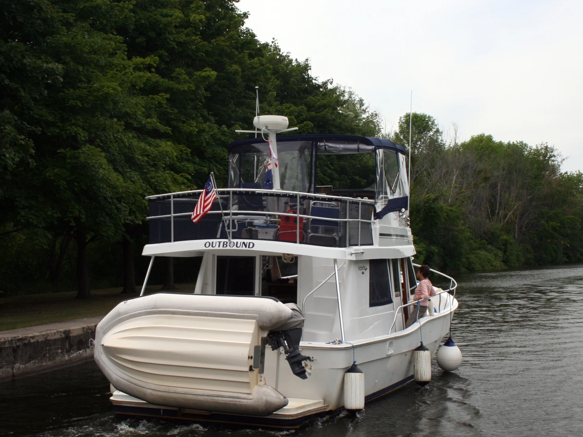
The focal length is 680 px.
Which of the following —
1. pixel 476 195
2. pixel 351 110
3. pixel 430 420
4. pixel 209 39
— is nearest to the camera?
pixel 430 420

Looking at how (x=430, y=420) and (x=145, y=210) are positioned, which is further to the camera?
(x=145, y=210)

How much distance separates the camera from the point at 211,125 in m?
27.2

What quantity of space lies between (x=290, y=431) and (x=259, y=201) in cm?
327

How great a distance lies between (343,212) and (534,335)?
1149cm

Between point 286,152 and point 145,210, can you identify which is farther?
point 145,210

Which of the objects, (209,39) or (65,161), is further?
(209,39)

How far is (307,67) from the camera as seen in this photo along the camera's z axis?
4247cm

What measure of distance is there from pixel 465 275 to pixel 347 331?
41.4 metres

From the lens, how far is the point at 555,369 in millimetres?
14758

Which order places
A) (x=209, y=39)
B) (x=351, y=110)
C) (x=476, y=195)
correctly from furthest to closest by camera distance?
1. (x=476, y=195)
2. (x=351, y=110)
3. (x=209, y=39)

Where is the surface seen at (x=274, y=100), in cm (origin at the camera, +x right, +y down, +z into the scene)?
(-89, -616, 3572)

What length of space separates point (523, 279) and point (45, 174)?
34.9 metres

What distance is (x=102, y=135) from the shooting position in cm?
1942

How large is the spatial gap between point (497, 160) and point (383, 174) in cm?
6424

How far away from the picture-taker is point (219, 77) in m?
29.7

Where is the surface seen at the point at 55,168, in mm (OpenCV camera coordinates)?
(-6212, -1327, 17883)

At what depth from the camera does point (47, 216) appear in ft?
57.4

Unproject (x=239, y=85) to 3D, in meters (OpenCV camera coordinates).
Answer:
(-2.34, -5.99, 30.84)

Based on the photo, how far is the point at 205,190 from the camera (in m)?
9.91

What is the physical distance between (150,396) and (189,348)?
0.96 metres

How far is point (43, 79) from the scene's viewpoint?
707 inches

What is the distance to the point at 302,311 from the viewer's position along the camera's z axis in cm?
1000
